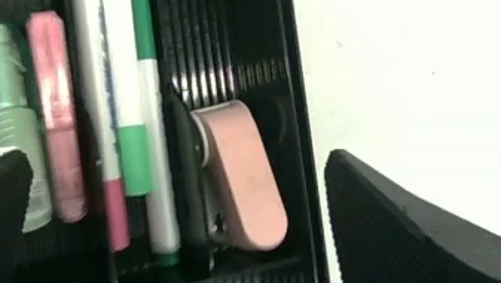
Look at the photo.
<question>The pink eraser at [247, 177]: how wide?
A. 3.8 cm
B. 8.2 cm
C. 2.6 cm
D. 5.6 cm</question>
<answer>C. 2.6 cm</answer>
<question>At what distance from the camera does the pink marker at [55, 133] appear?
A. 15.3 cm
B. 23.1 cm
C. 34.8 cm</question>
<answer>B. 23.1 cm</answer>
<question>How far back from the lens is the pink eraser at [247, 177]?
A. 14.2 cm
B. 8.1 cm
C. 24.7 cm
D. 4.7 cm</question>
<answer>C. 24.7 cm</answer>
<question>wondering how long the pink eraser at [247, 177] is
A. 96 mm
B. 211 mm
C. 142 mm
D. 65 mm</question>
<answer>D. 65 mm</answer>
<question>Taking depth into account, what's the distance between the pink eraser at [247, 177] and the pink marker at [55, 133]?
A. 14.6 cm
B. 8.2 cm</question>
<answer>B. 8.2 cm</answer>
